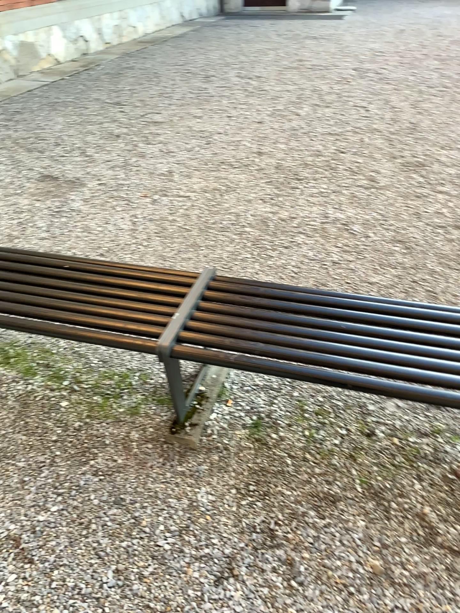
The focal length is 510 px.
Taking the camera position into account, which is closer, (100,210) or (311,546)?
(311,546)

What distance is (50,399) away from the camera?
7.06 feet

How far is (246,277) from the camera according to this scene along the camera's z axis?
115 inches

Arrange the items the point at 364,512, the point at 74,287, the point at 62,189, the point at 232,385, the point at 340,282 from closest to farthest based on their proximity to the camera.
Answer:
the point at 364,512
the point at 74,287
the point at 232,385
the point at 340,282
the point at 62,189

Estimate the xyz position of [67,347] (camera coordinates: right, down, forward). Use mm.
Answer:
(-779, 228, 2438)

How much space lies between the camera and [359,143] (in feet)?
16.4

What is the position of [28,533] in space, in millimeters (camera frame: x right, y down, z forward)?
(-649, 759, 1641)

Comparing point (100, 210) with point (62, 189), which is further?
point (62, 189)

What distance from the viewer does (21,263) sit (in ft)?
7.20

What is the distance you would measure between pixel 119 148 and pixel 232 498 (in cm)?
407

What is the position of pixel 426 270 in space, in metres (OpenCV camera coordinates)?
(1.15, -0.17, 2.94)

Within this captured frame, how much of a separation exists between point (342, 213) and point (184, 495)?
248cm

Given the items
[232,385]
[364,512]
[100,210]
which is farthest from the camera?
[100,210]

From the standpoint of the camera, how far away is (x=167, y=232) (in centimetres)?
346

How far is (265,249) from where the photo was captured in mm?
3213

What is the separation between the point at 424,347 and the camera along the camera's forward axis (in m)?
1.65

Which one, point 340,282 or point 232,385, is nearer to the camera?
point 232,385

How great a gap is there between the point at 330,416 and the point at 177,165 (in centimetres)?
317

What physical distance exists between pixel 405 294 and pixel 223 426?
1.33 m

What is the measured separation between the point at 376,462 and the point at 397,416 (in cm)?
24

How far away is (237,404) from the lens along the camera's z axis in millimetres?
2096

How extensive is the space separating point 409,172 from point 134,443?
11.0ft

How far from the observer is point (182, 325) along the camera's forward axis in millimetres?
1754
